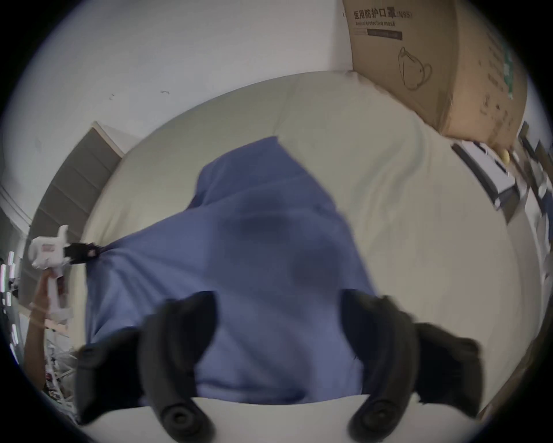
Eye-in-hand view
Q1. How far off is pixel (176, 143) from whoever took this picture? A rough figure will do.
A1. Approximately 42 cm.

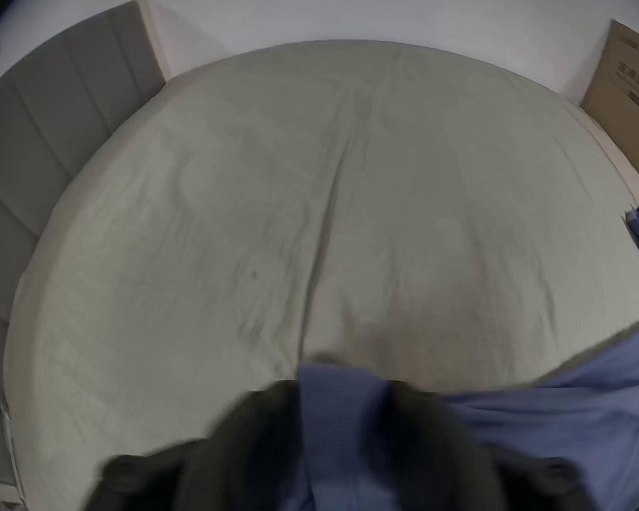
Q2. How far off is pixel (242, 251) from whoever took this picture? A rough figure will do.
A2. Approximately 15 cm.

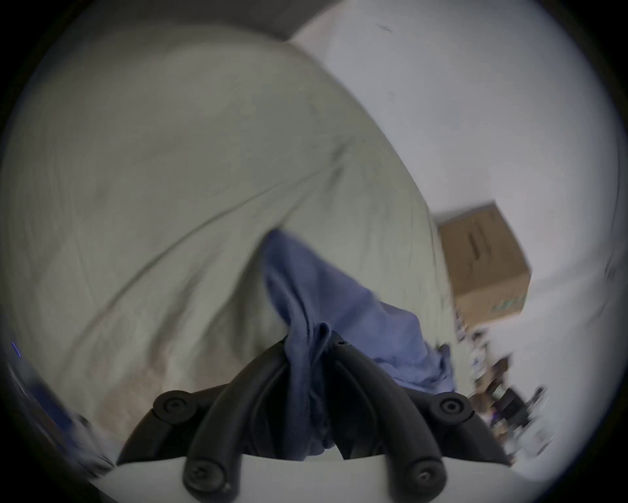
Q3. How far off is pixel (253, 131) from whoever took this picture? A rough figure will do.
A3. Approximately 19 cm.

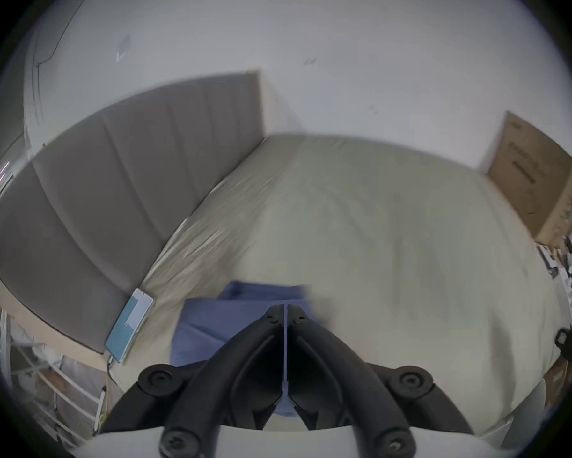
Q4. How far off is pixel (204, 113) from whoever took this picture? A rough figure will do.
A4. Approximately 42 cm.

